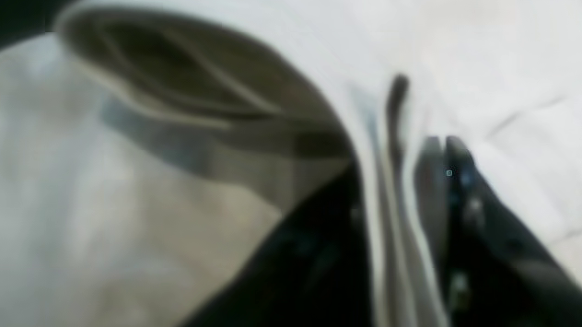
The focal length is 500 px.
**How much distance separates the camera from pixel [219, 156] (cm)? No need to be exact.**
~14 cm

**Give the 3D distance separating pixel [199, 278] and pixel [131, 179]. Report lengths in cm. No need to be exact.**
~3 cm

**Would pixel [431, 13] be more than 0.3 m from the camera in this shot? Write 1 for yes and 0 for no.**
0

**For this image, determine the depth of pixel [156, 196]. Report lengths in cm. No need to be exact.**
~15 cm

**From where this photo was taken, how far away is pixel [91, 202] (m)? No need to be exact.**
~0.15 m

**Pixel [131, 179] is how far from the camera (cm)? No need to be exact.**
~15 cm

